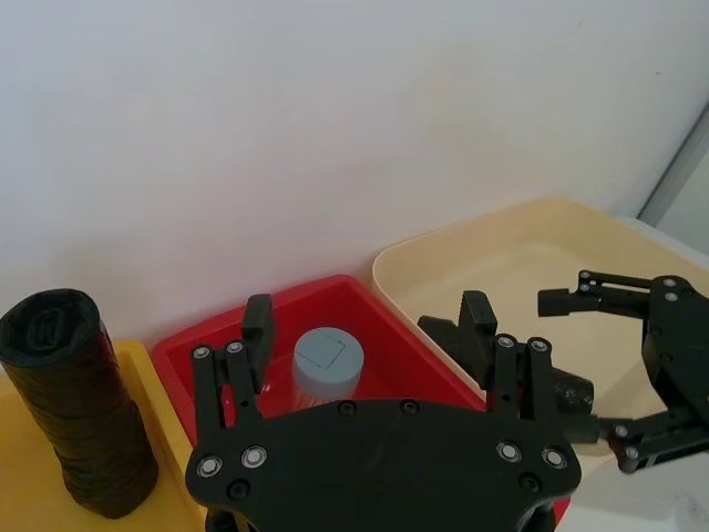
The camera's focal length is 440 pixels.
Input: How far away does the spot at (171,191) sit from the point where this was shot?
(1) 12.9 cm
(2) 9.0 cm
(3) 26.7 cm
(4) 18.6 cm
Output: 3
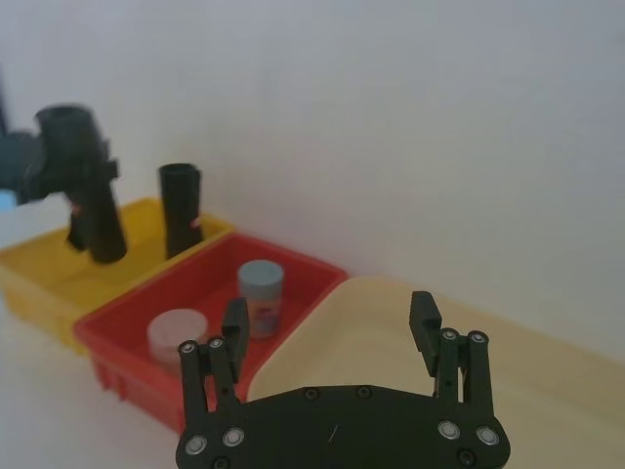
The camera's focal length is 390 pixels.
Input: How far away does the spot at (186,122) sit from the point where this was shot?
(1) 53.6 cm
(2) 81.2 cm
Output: 1
